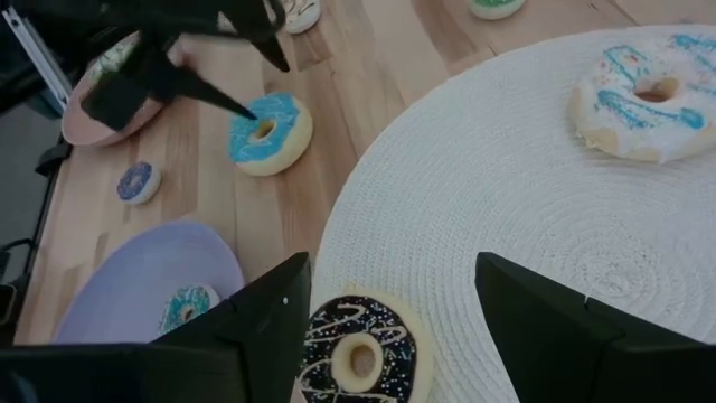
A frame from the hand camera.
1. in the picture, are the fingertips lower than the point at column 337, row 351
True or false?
false
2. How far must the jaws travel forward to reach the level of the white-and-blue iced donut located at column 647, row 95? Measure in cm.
~13.5 cm
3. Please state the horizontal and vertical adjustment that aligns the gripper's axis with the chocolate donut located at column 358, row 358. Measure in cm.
left by 1.2 cm, down by 10.2 cm
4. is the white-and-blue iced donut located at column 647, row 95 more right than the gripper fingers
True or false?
true
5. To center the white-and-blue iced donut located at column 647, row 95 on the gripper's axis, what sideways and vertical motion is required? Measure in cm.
right by 16.4 cm, up by 4.1 cm
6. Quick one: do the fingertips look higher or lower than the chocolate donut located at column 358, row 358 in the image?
higher
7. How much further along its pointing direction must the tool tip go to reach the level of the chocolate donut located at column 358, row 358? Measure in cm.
~7.3 cm
